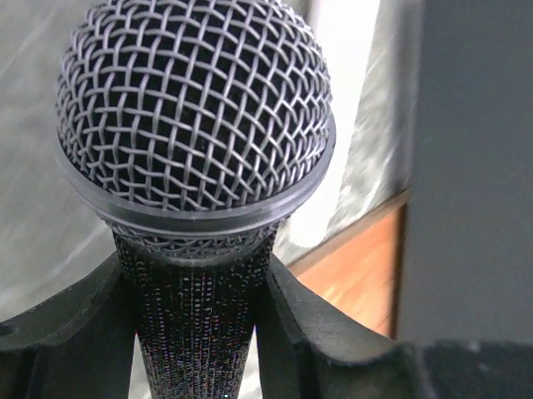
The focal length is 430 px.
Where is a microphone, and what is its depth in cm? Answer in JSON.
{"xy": [197, 131], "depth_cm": 7.4}
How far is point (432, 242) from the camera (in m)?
0.322
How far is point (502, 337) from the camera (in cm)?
31.9
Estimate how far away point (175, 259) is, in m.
0.094
